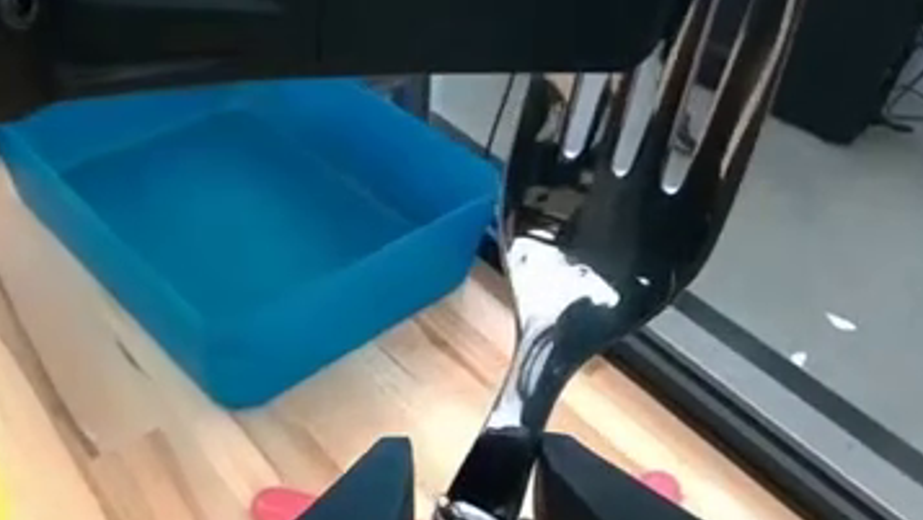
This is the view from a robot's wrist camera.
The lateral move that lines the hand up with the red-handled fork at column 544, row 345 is 0.8 cm to the right.
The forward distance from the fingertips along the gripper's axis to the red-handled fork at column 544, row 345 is 0.6 cm.
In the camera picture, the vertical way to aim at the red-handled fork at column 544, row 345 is up.
